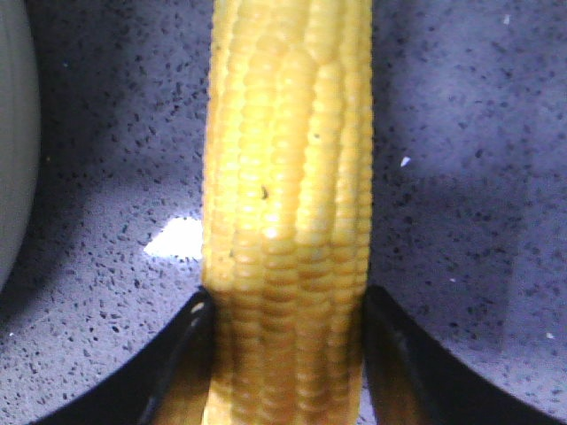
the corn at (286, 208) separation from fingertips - 3.5cm.
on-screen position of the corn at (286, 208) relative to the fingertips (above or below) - Above.
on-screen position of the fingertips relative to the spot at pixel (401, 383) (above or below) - Above.
